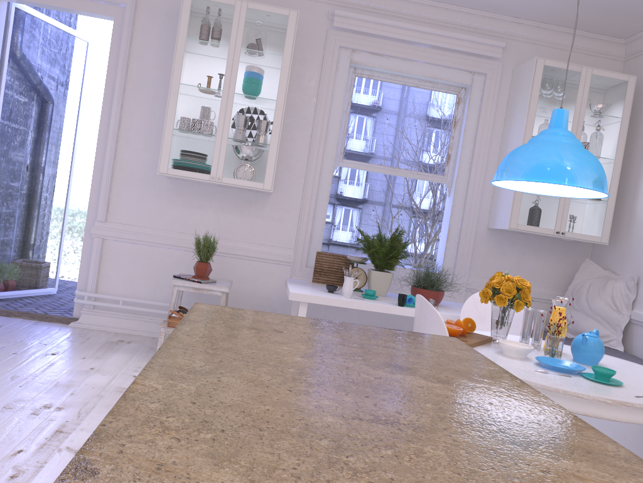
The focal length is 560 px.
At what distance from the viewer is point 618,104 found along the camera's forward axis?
426cm

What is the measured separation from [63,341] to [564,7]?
434 cm

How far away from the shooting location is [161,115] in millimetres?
4304

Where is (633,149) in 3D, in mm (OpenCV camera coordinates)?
(2450, -723, 4375)

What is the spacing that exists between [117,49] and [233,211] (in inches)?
60.1

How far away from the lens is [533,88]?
418 cm

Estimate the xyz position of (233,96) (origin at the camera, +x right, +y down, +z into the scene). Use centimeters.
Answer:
(-63, -103, 396)

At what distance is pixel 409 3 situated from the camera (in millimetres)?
4419

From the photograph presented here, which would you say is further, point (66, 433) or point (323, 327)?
point (66, 433)

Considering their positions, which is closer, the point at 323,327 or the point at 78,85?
the point at 323,327

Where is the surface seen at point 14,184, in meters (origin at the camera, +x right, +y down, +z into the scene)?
(-2.58, -0.48, 4.67)

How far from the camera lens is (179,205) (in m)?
4.35

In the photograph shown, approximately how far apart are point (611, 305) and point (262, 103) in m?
2.99

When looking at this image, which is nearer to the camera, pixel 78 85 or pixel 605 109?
pixel 605 109

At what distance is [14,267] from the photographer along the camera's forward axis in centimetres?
480

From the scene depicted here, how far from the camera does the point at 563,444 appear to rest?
0.72 metres

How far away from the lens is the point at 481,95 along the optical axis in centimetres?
459

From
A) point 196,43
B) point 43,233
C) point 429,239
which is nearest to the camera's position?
point 196,43

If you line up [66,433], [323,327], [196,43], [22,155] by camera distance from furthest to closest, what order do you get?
1. [22,155]
2. [196,43]
3. [66,433]
4. [323,327]

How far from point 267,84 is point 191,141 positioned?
2.20 ft

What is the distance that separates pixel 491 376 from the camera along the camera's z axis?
104cm

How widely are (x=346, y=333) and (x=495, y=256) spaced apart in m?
3.67

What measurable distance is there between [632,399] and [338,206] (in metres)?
6.04
